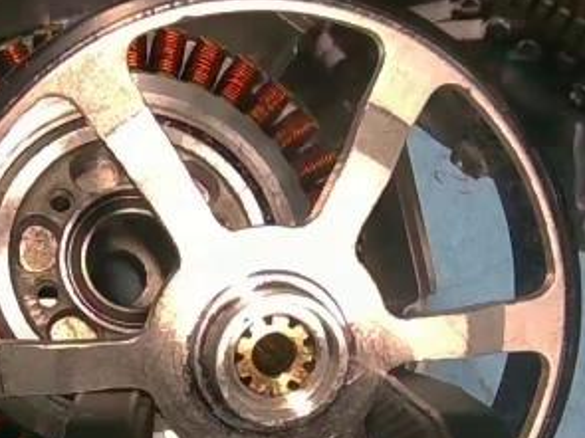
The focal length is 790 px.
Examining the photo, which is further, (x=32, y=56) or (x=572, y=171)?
(x=572, y=171)

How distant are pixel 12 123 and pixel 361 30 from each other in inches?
1.59

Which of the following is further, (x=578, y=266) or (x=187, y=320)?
(x=578, y=266)

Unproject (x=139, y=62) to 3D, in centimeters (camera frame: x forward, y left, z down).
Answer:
(9.5, 1.9, -1.9)

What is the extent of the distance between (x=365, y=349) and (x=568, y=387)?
0.096ft

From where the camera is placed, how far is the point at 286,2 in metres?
0.090

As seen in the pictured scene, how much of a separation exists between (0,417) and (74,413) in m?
0.016

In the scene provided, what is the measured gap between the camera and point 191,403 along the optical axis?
0.083 meters

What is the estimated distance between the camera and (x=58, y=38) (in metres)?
0.084

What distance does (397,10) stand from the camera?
0.093 meters

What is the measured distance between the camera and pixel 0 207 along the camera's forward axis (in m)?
0.093

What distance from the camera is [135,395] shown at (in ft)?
0.270

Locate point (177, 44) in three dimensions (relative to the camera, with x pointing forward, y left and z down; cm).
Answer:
(9.5, 1.4, -2.1)

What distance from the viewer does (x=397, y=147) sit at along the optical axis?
0.091 metres

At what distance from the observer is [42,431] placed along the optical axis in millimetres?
88

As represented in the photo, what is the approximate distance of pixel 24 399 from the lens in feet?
0.285

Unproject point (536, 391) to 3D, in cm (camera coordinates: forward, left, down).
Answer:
(10.1, -3.0, 2.2)

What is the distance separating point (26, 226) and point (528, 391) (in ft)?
0.223
